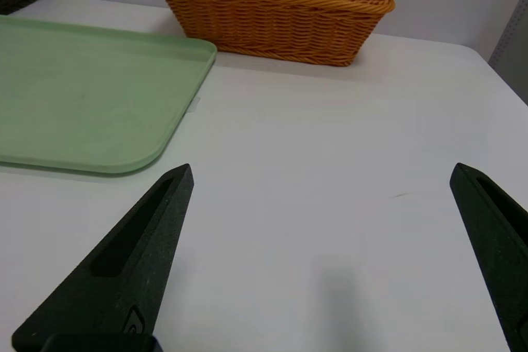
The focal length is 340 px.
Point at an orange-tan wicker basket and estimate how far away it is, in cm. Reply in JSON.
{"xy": [313, 31], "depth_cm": 40.6}
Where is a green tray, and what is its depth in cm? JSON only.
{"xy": [75, 92], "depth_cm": 32.9}
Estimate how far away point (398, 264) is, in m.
0.221
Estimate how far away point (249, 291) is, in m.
0.196
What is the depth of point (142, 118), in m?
0.309
